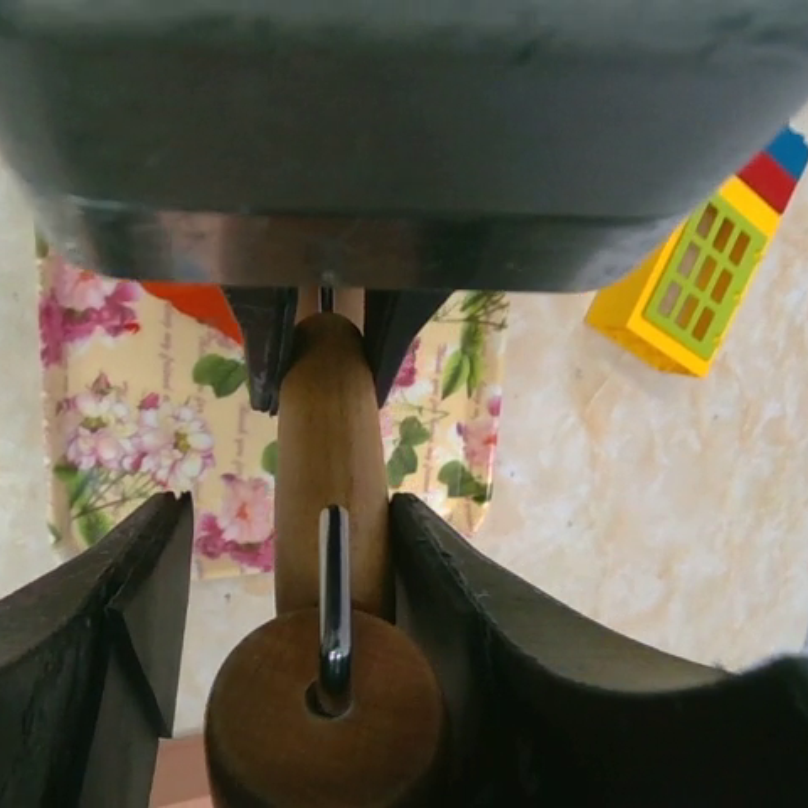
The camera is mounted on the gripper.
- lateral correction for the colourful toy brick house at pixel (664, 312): Right
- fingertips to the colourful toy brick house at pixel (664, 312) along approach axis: 19.3 cm
